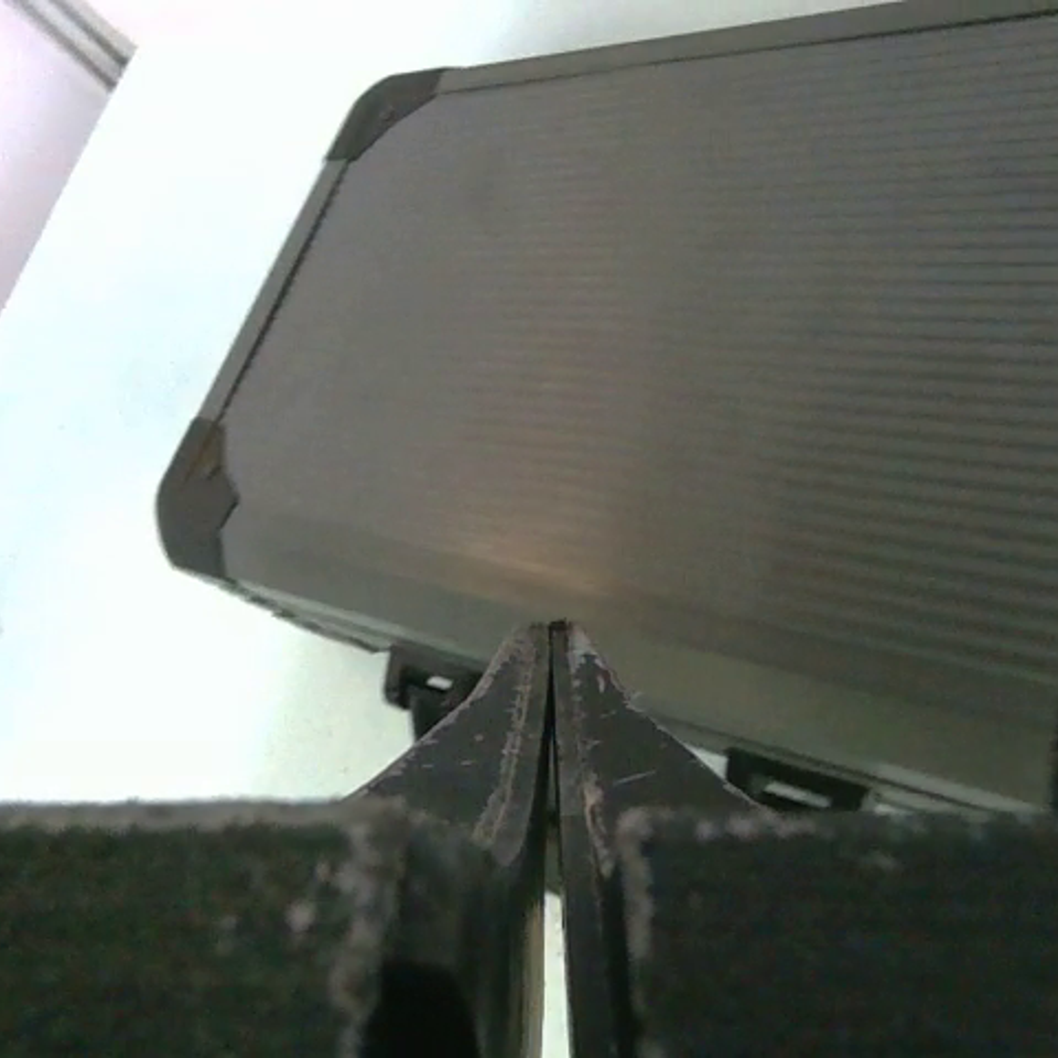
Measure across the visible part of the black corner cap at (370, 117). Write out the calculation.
Physical span ≈ 4.8 cm
Opposite edges: (328, 152), (427, 71)
Apparent span = √((427 − 328)² + (152 − 71)²) = 128 px
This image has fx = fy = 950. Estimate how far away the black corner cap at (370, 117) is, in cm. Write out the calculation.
Depth = focal length × physical span ÷ apparent span = 950 × 4.8 ÷ 128 = 35.6 cm
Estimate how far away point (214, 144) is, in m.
0.616
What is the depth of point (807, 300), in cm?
22.7
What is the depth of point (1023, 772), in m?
0.170
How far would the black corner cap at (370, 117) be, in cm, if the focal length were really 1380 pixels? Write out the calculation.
Depth = focal length × physical span ÷ apparent span = 1380 × 4.8 ÷ 128 = 51.8 cm
